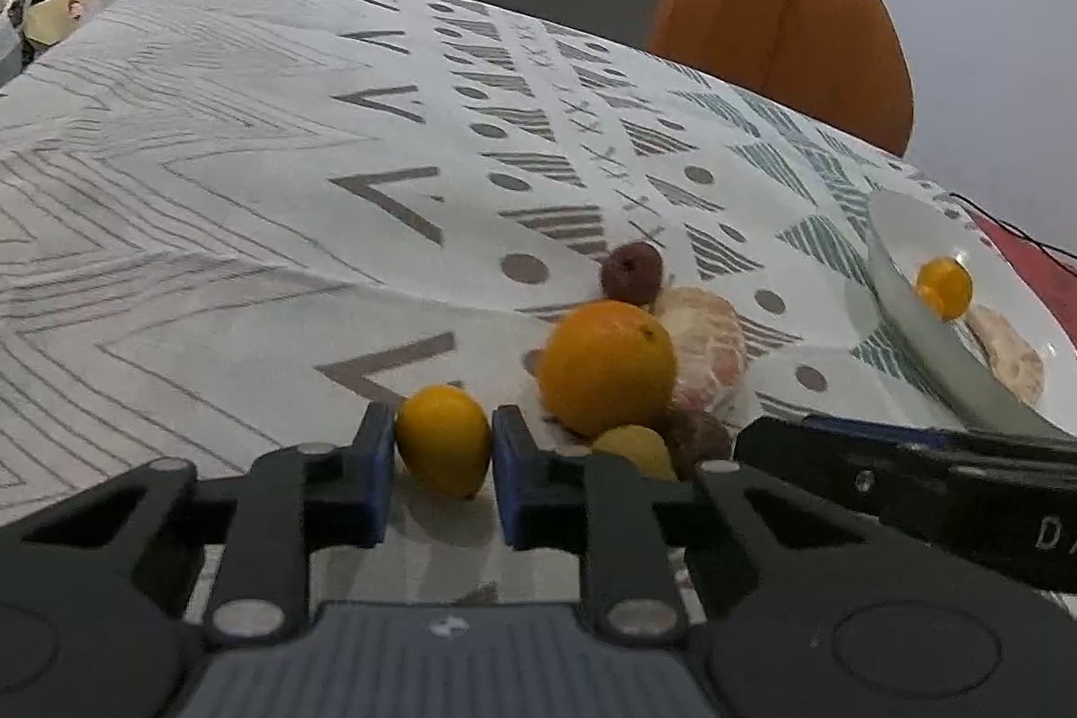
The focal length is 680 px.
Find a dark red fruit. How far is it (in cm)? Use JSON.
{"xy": [630, 272], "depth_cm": 24.5}
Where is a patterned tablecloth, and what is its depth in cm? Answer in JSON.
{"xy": [183, 219], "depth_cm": 21.3}
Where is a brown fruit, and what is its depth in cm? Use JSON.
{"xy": [699, 436], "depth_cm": 18.0}
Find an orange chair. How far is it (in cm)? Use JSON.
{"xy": [785, 19], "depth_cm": 78.7}
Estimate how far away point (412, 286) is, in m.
0.223
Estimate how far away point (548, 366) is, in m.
0.190
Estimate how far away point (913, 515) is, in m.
0.099
